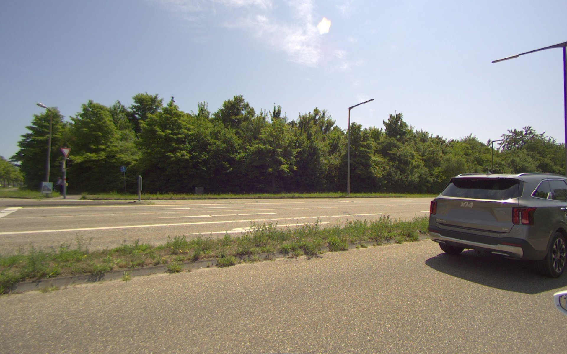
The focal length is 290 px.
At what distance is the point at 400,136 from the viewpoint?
45727 millimetres

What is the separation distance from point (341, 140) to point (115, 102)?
1183 inches

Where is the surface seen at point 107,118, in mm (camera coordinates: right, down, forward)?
(-19956, -6507, 32543)

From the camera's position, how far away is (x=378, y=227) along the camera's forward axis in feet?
24.2

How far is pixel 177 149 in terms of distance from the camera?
1087 inches

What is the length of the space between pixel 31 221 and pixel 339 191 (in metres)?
25.0

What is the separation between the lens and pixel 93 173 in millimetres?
30574

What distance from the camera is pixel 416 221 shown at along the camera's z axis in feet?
16.7

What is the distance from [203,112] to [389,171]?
981 inches

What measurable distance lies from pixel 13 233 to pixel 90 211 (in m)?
4.83

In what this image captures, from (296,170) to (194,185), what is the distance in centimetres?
1092

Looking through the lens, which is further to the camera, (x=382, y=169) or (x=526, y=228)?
(x=382, y=169)

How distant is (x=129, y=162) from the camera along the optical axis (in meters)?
29.8

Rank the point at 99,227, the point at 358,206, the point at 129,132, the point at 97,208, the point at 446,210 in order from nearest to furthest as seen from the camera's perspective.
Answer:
the point at 446,210 < the point at 99,227 < the point at 97,208 < the point at 358,206 < the point at 129,132

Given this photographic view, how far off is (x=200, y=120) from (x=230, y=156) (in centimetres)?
513

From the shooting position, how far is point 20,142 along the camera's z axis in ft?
116

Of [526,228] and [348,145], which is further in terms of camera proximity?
[348,145]

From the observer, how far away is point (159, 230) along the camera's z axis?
8.06 metres

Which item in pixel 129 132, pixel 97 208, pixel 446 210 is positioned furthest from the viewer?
pixel 129 132

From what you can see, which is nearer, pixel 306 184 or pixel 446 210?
pixel 446 210

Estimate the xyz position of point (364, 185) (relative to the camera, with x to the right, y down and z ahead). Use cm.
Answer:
(998, 72, 3667)

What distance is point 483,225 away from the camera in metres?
4.31

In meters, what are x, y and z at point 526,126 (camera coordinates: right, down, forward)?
(54.87, -11.49, 66.38)
